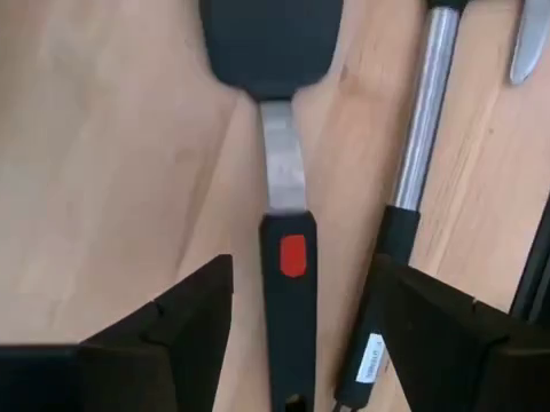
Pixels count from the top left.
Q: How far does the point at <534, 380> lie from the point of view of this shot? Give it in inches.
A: 1.9 inches
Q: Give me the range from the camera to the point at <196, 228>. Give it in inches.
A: 7.5 inches
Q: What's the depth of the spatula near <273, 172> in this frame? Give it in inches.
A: 7.3 inches
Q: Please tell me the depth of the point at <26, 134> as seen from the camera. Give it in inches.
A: 6.6 inches
